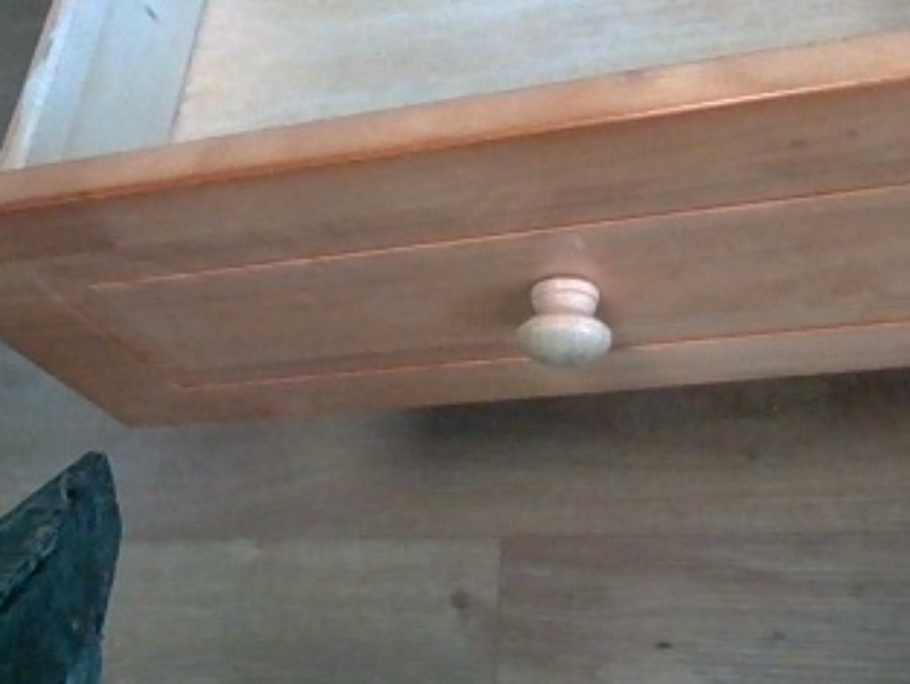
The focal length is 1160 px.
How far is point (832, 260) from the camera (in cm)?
29.7
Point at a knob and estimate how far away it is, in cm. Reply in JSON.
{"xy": [559, 324], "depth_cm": 30.4}
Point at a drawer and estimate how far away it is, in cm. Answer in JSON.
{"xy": [705, 237], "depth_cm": 29.0}
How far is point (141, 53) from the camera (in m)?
0.432
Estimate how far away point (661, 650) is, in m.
0.586
